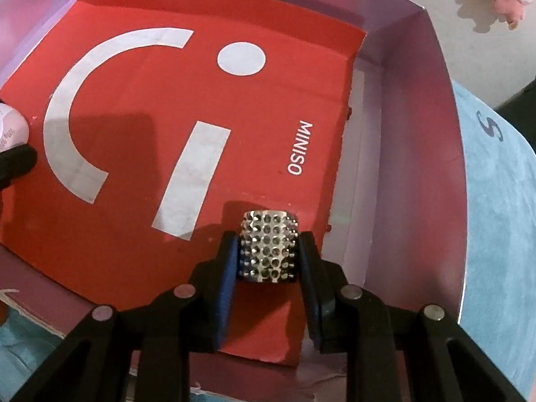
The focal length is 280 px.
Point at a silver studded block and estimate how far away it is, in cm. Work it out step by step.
Location: (267, 250)
Edges: (267, 282), (269, 209)
Size in the image = √((269 - 267)² + (282 - 209)²) = 73 px
Actual size ≈ 3.0 cm
Depth = focal length × actual size / size in the image = 280 × 3.0 / 73 = 11.5 cm
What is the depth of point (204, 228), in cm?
13.1
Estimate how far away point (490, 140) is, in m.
0.207
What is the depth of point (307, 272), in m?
0.089
